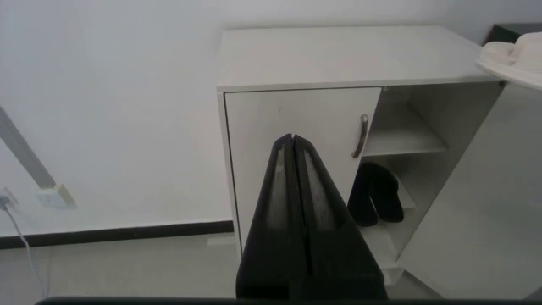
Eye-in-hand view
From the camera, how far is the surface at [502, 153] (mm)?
around 579 mm
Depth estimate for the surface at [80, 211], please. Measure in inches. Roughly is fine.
around 41 in
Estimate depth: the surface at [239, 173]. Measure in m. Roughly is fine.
around 0.54 m
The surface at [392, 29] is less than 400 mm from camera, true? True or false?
false
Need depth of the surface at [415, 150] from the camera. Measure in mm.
around 685 mm
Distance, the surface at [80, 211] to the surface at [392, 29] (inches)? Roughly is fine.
around 47 in
